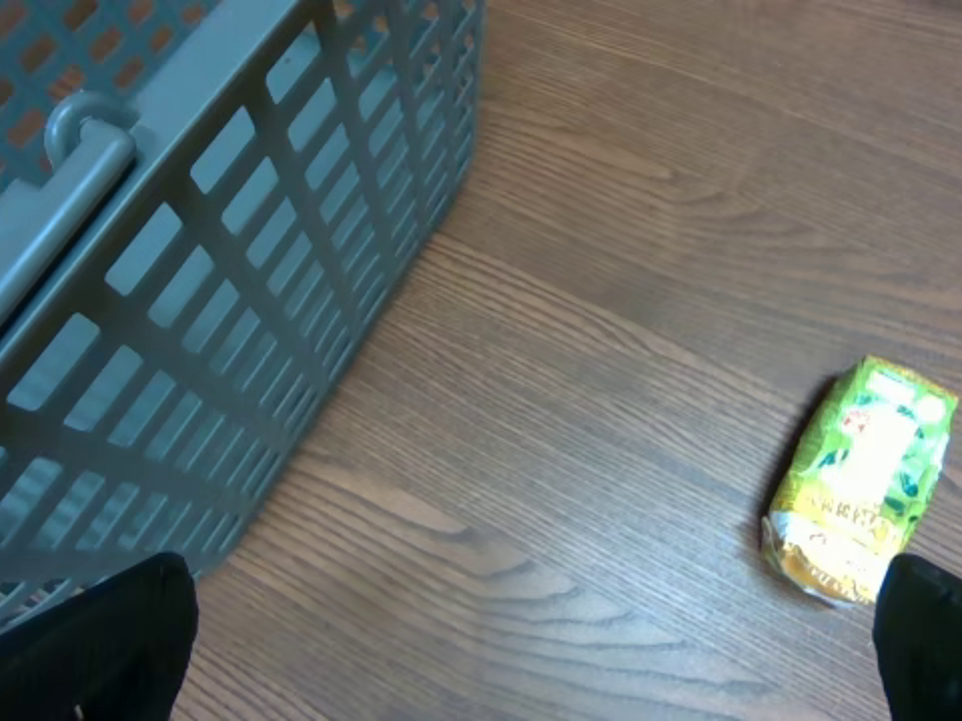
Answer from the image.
> What distance is the green packet at [852, 497] from the robot's fingertips in millimetres? Just the number.
309
